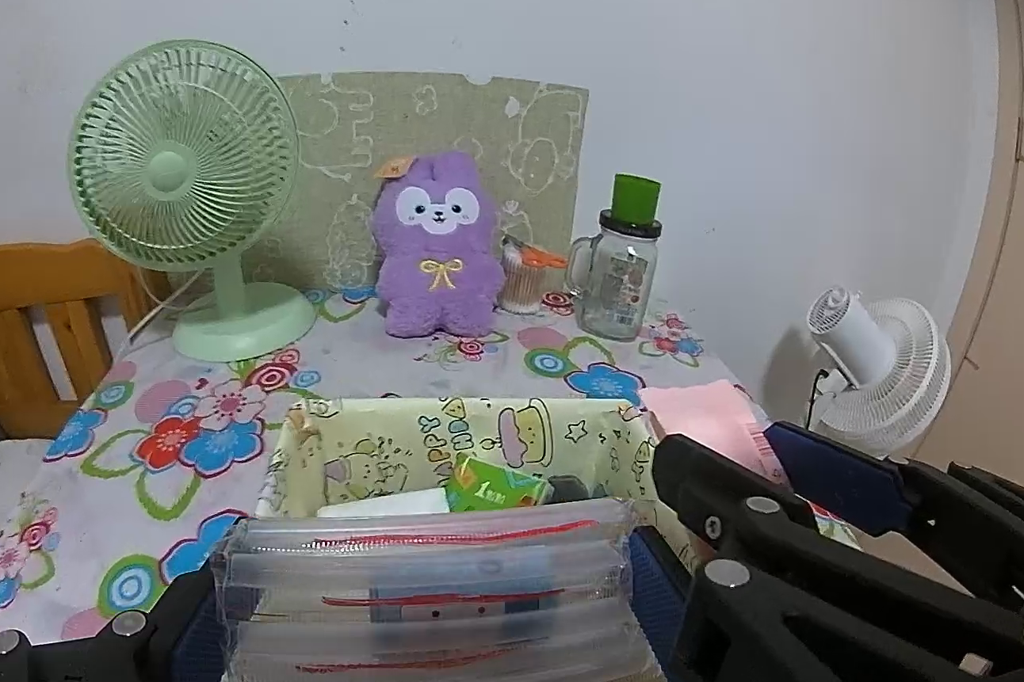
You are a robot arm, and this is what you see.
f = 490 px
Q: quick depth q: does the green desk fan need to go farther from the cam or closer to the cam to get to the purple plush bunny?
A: Farther.
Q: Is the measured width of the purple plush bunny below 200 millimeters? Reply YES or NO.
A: YES.
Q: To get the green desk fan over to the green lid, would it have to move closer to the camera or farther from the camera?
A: Farther.
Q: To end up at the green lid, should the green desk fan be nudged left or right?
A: Right.
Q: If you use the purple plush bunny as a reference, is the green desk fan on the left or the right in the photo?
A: Left.
